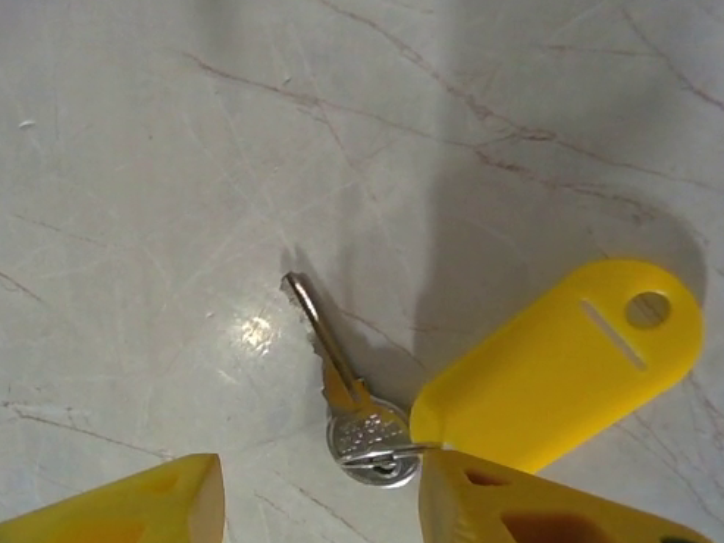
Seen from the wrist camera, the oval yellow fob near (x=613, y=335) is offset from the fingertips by 0.04m to the right.
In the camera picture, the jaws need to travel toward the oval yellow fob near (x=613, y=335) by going up.
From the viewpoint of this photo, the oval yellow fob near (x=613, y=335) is 0.08m away.
